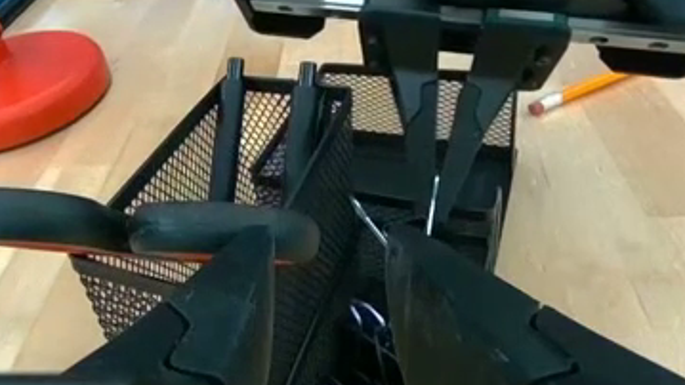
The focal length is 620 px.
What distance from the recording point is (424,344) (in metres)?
0.09

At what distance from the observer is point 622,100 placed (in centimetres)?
37.9

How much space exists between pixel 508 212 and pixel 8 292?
24.6cm

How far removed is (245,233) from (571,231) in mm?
231

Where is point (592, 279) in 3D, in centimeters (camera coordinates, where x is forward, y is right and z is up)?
(27.4, 10.2, -3.5)

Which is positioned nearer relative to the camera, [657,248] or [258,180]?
[258,180]

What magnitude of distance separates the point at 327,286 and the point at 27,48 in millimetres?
354

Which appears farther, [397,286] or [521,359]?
[397,286]

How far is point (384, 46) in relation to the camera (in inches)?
9.40

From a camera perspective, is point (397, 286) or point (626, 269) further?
point (626, 269)

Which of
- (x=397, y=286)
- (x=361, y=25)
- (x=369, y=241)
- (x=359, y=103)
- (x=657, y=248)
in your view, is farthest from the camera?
(x=359, y=103)

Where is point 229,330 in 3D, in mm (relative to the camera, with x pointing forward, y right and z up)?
(68, -12, -15)

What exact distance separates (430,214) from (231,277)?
16.1 cm

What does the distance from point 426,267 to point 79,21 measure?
56.3 cm

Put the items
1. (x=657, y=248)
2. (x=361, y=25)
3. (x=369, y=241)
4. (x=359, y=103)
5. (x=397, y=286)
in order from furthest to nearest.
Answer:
(x=359, y=103) > (x=657, y=248) > (x=369, y=241) > (x=361, y=25) > (x=397, y=286)

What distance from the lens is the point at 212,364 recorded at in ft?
0.20

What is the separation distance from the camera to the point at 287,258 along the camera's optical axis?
11.7 centimetres

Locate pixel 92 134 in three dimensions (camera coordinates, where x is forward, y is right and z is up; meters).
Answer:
(0.395, -0.167, 0.039)

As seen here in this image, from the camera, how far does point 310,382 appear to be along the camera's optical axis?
0.21 metres

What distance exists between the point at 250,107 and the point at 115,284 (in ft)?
0.33

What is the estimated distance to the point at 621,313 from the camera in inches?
10.23

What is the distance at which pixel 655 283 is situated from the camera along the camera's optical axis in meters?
0.27

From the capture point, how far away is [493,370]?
0.226 ft
